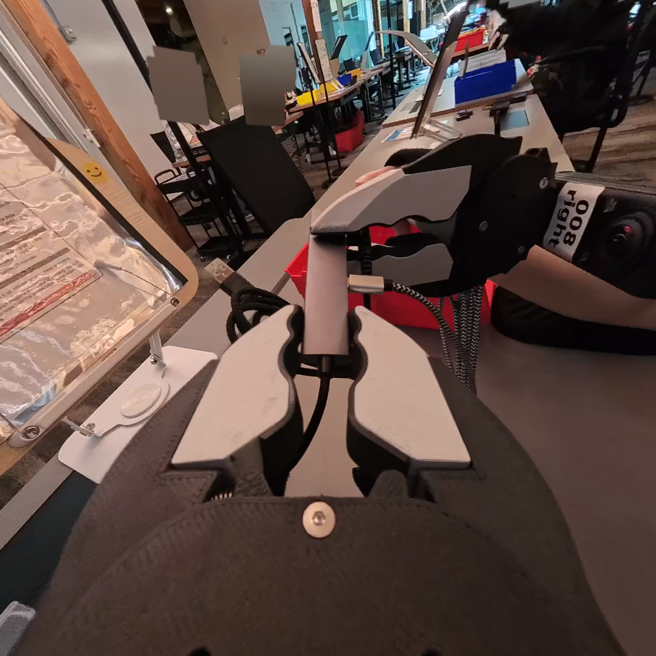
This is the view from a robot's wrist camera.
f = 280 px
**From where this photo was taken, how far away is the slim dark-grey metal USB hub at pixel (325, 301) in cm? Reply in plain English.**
The z-distance from the camera to the slim dark-grey metal USB hub at pixel (325, 301) is 13.1 cm.

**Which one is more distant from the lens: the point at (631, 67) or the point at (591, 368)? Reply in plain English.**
Between the point at (631, 67) and the point at (591, 368), the one lying at greater depth is the point at (631, 67).

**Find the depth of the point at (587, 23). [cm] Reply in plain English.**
Relative to the camera, the point at (587, 23) sits at a depth of 126.0 cm.

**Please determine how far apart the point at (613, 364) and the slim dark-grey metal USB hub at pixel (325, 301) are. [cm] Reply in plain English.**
Straight-line distance, the point at (613, 364) to the slim dark-grey metal USB hub at pixel (325, 301): 37.5 cm.

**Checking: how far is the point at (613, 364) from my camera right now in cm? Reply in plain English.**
In camera coordinates, the point at (613, 364) has a depth of 31.1 cm.

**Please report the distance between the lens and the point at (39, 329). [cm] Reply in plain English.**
The image puts the point at (39, 329) at a depth of 28.3 cm.

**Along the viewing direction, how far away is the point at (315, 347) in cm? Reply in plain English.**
In camera coordinates, the point at (315, 347) has a depth of 11.7 cm.

